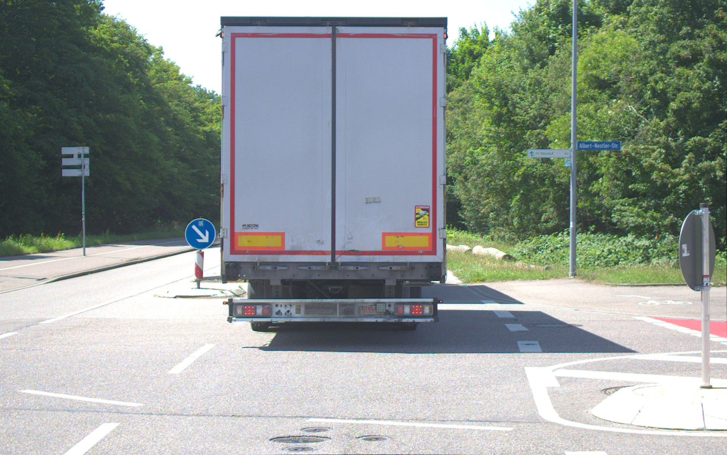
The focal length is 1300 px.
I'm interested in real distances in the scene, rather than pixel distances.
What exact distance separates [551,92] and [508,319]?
3290 cm

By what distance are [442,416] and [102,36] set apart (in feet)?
223

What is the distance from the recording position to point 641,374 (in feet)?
40.6

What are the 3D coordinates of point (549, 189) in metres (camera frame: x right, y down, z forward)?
(8.67, -1.54, 59.64)

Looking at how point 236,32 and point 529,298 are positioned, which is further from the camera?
point 529,298

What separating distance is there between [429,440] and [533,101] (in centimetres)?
4541

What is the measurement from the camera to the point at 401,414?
32.6 feet

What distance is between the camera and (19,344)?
50.7 ft

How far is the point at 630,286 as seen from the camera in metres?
26.4

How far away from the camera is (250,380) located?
1201cm

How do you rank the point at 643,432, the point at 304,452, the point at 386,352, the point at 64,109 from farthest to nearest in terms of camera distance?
the point at 64,109 → the point at 386,352 → the point at 643,432 → the point at 304,452

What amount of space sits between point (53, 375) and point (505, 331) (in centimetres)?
721

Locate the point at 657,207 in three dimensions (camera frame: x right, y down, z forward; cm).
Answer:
(782, -41, 3420)

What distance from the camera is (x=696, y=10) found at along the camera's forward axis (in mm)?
34706

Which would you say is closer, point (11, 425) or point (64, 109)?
point (11, 425)

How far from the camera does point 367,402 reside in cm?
1059

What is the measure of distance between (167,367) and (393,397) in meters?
3.28

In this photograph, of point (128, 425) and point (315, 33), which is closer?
point (128, 425)

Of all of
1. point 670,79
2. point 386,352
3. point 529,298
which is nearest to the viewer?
point 386,352

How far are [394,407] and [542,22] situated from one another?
4635 centimetres

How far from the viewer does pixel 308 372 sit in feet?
41.7

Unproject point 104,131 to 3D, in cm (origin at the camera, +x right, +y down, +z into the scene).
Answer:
(-1441, -511, 7297)

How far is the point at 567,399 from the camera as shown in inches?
420
